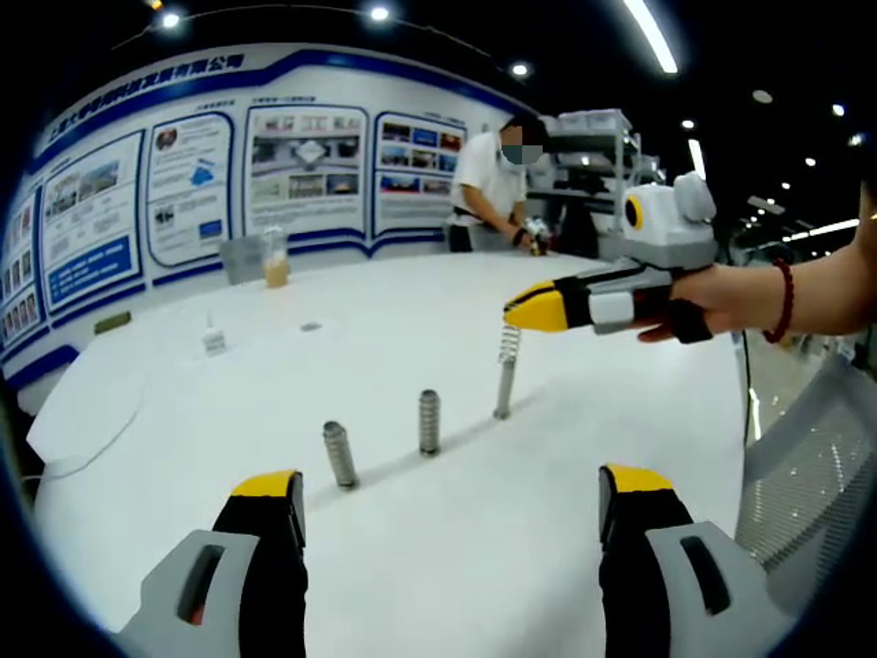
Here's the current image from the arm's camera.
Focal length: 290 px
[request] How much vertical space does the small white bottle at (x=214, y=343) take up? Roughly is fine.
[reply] 4 cm
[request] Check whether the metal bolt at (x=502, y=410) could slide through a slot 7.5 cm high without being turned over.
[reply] yes
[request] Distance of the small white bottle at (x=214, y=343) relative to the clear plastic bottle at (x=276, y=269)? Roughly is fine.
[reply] 43 cm
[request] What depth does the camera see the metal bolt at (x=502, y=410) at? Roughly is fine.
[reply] 26 cm
